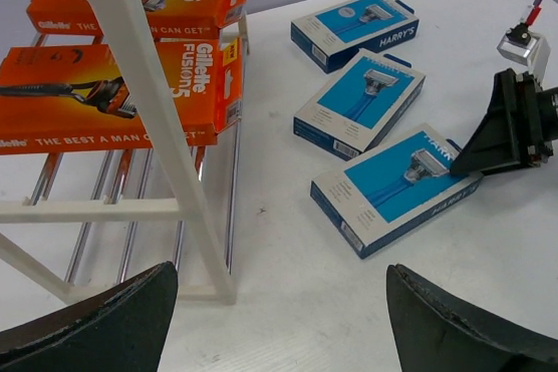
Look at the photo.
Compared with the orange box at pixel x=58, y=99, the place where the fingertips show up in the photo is lower.
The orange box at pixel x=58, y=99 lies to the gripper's left.
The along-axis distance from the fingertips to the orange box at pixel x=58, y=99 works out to 7.2 in.
